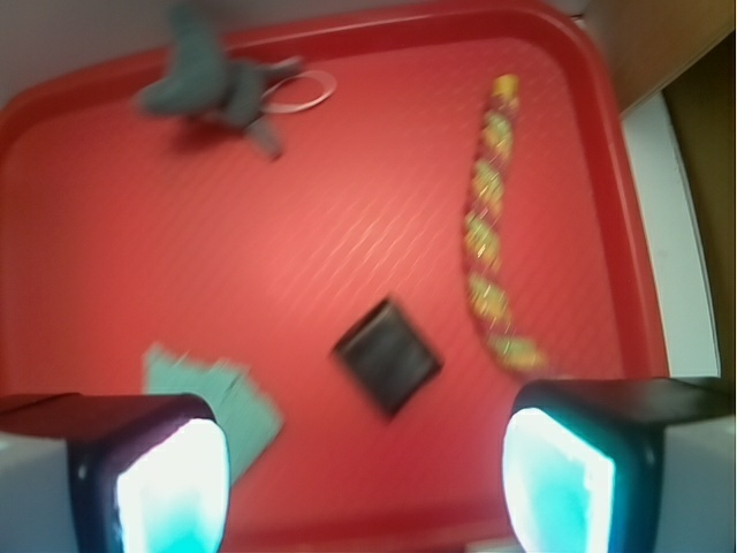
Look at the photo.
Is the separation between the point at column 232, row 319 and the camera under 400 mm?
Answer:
yes
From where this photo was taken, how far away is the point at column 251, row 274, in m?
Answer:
About 0.218 m.
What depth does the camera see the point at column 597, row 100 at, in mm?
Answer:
About 207 mm from the camera.
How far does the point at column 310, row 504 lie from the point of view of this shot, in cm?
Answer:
I'd say 20.6 cm.
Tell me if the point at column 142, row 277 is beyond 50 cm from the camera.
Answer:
no
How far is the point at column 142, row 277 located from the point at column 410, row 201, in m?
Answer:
0.163 m
